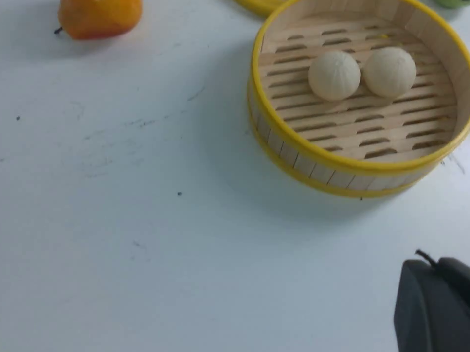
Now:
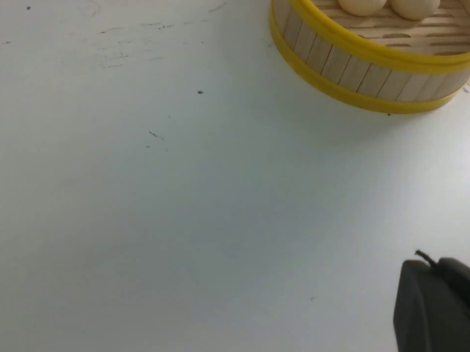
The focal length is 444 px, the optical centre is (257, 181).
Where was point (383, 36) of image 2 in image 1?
[356, 120]
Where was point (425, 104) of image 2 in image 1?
[396, 190]
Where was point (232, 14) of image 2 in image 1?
[210, 98]
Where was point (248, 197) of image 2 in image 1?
[222, 306]
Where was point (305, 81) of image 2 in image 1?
[280, 169]
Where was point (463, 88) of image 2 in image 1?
[441, 159]
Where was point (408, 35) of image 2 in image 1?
[382, 115]
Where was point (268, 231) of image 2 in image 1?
[239, 341]
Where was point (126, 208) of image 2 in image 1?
[113, 328]
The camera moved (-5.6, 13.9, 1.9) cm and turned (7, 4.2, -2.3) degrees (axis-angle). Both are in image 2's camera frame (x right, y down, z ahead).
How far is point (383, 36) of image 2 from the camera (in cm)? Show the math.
Same point in image 1: (356, 120)
Lens distortion: small
With the camera's turn undone = (356, 120) rotated by (-7, -4.2, 2.3) degrees = (323, 178)
Disparity in y = 178 - 36 = 142 px
Pixels from centre = 178 - 181 = -3 px
Depth = (focal length · move down - pixels from centre · move ahead) / disparity = (444 · 13.9 - (-3) · 1.9) / 142 = (6171.6 - (-5.7)) / 142 = 6177.3 / 142 = 43.5 cm
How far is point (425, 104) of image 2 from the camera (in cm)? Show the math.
Same point in image 1: (396, 190)
Lens distortion: small
With the camera's turn undone = (396, 190) rotated by (-7, -4.2, 2.3) degrees = (361, 249)
Disparity in y = 249 - 104 = 145 px
Pixels from centre = 249 - 181 = 68 px
Depth = (focal length · move down - pixels from centre · move ahead) / disparity = (444 · 13.9 - 68 · 1.9) / 145 = (6171.6 - 129.2) / 145 = 6042.4 / 145 = 41.7 cm
